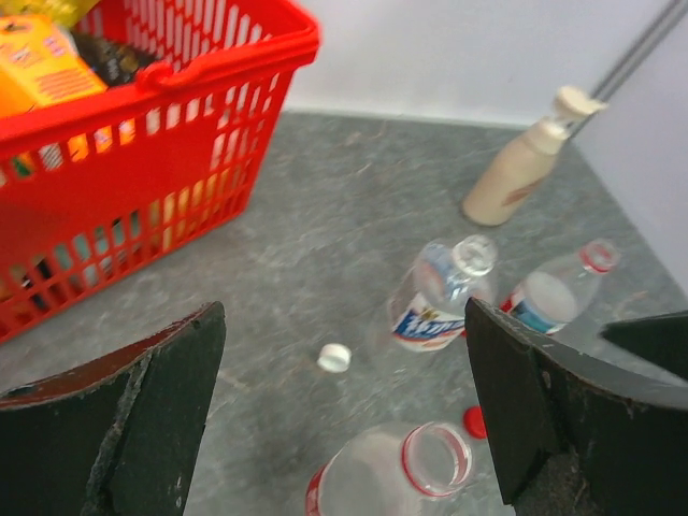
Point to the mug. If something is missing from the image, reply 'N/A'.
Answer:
N/A
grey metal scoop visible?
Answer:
No
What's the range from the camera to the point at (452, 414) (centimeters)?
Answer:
44.1 cm
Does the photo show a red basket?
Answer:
Yes
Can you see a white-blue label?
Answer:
Yes
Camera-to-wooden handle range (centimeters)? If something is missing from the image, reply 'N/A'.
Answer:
N/A
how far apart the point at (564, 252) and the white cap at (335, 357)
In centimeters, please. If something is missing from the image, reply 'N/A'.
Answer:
42.8 cm
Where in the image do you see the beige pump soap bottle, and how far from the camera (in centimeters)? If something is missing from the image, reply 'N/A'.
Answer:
(524, 161), 52.7 cm
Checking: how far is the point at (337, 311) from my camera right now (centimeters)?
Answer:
47.1 cm
